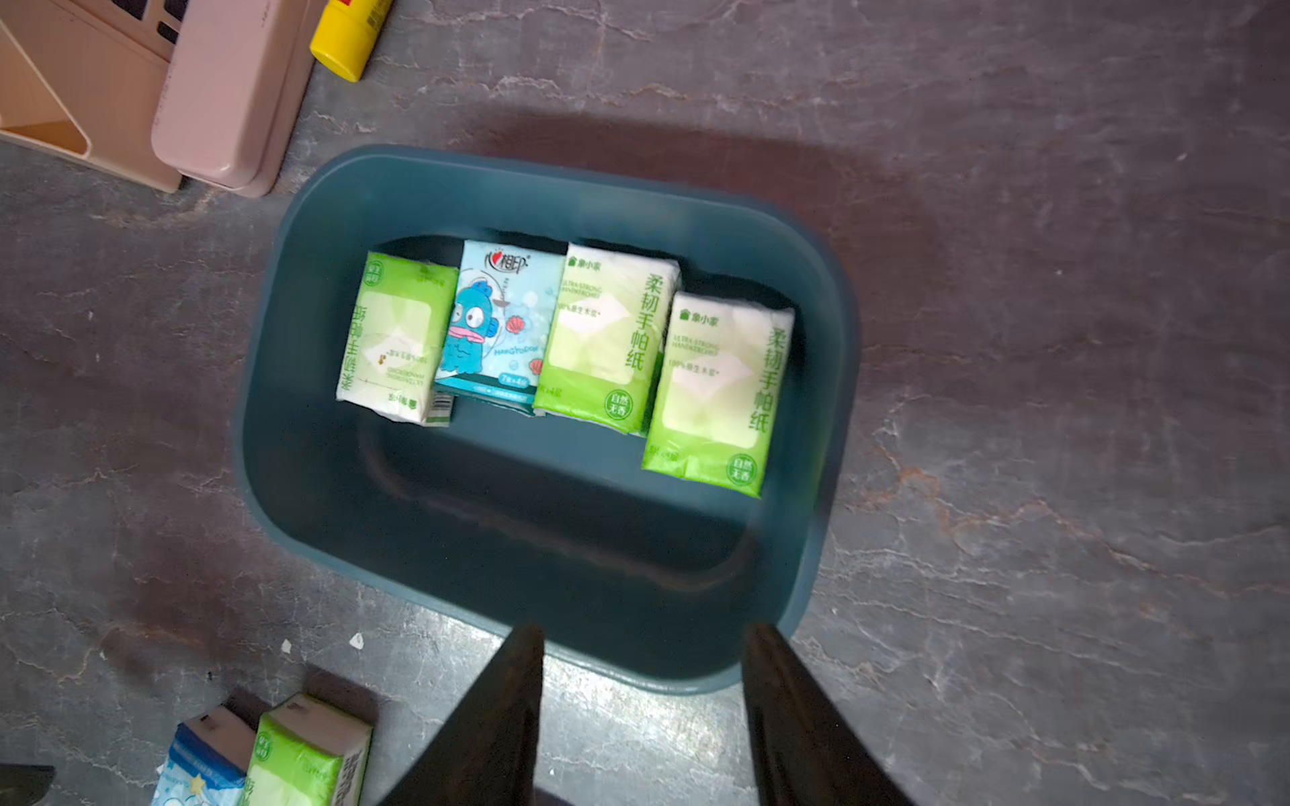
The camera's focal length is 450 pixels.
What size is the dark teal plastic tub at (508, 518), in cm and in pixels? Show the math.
Real span ≈ 24.7 cm
Edges: (249, 352), (836, 472)
Span in pixels = √((836 - 249)² + (472 - 352)²) = 599 px
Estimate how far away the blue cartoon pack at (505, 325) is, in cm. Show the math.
Real span ≈ 4.8 cm
Edges: (451, 314), (547, 335)
Span in pixels = √((547 - 451)² + (335 - 314)²) = 98 px
Depth = focal length × real span / span in pixels = 450 × 4.8 / 98 = 22.0 cm
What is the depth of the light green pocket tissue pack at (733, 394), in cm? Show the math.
Real span ≈ 5.0 cm
Edges: (660, 381), (777, 403)
Span in pixels = √((777 - 660)² + (403 - 381)²) = 119 px
Depth = focal length × real span / span in pixels = 450 × 5.0 / 119 = 18.9 cm
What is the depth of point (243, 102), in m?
0.257
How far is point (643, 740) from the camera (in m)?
0.219
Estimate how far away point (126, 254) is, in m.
0.308
